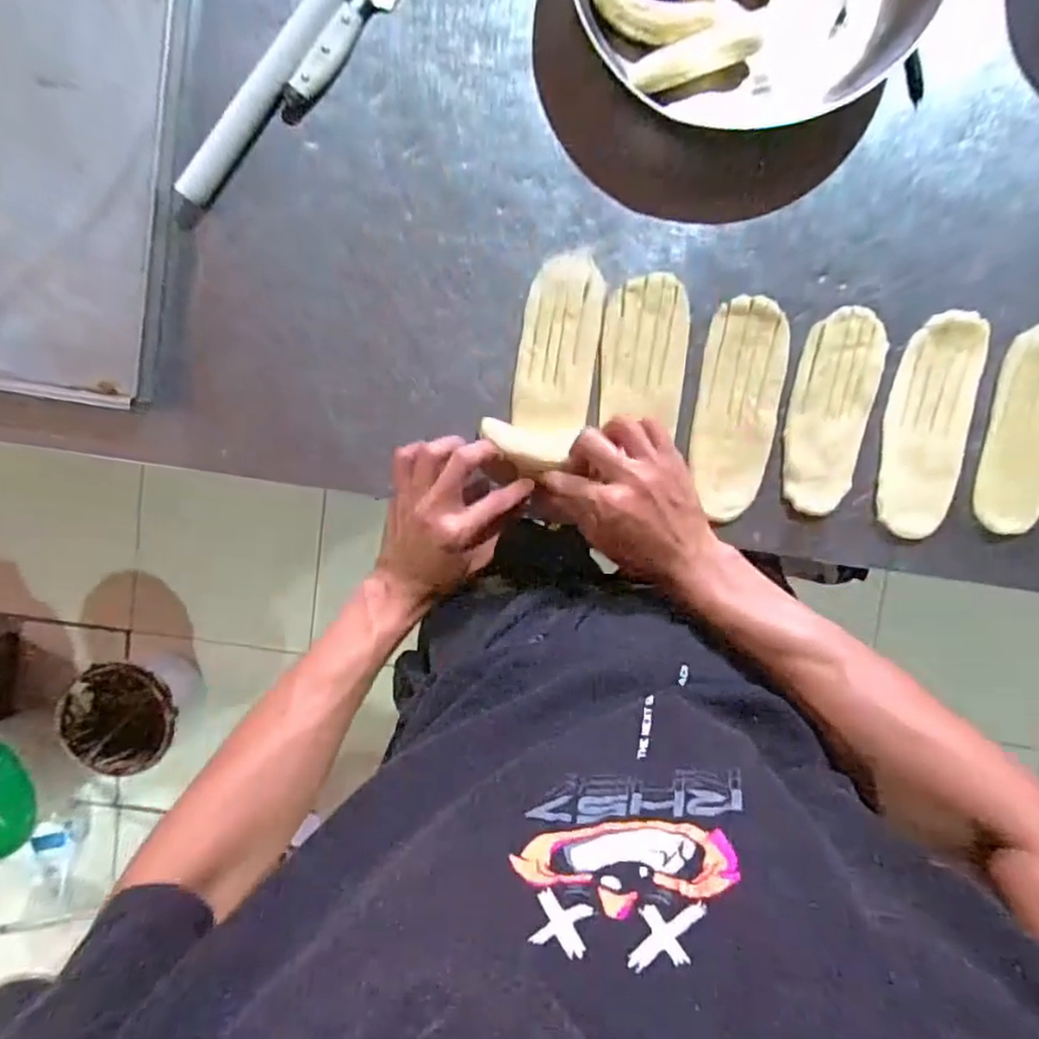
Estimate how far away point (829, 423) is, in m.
0.50
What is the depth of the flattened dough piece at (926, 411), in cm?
49.6
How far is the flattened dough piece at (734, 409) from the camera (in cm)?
50.1
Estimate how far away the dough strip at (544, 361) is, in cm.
50.0
